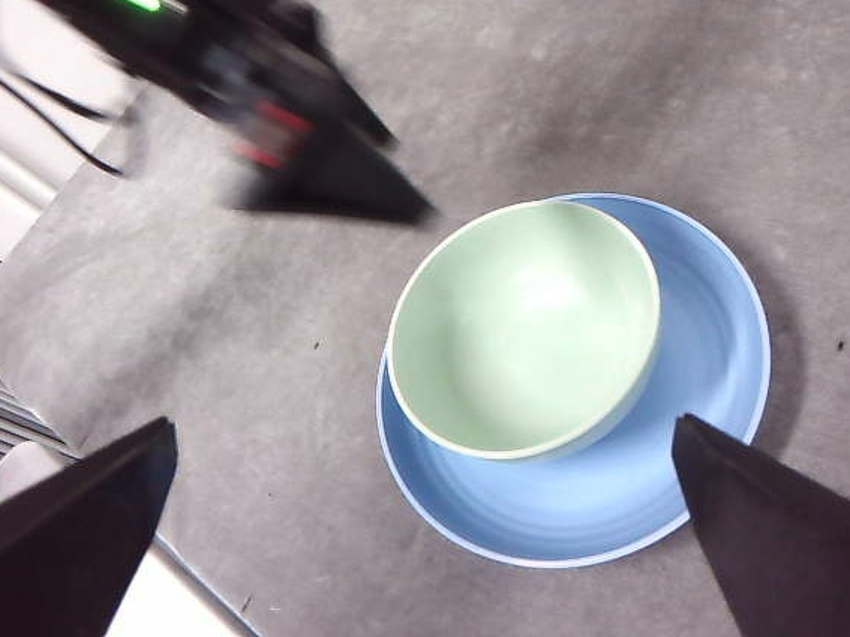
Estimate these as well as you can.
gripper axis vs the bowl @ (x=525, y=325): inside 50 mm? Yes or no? no
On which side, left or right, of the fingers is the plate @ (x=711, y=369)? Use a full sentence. The lateral correction needed for the plate @ (x=711, y=369) is to the right.
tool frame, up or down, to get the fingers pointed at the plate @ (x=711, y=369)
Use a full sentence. For pointing at the plate @ (x=711, y=369), the required vertical shift in the gripper's frame is down.
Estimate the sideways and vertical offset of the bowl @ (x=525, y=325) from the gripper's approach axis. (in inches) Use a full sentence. In the gripper's frame, pointing the fingers straight at the bowl @ (x=525, y=325) calls for a shift of 2.2 in right and 3.5 in down.
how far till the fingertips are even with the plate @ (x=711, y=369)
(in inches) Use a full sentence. The approach depth from the fingertips to the plate @ (x=711, y=369) is about 6.9 in.
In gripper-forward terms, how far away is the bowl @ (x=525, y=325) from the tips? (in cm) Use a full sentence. The forward offset of the bowl @ (x=525, y=325) from the gripper's fingertips along the approach axis is 23.4 cm.
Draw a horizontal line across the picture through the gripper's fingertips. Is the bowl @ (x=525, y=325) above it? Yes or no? Yes.
